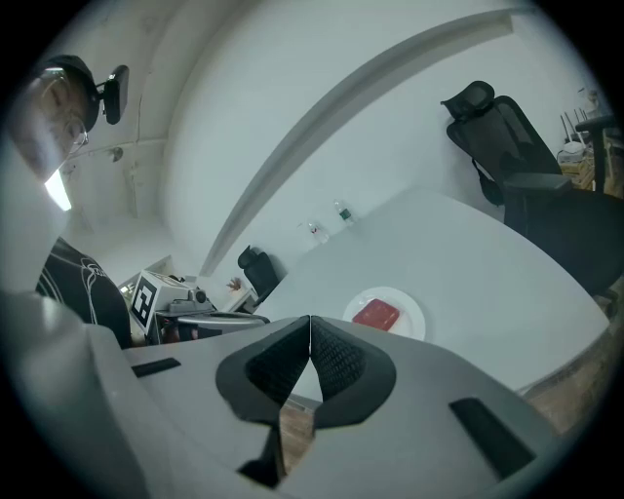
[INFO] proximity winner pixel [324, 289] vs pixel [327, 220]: pixel [324, 289]
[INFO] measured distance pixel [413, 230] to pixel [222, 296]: 299 cm
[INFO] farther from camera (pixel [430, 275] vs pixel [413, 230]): pixel [413, 230]
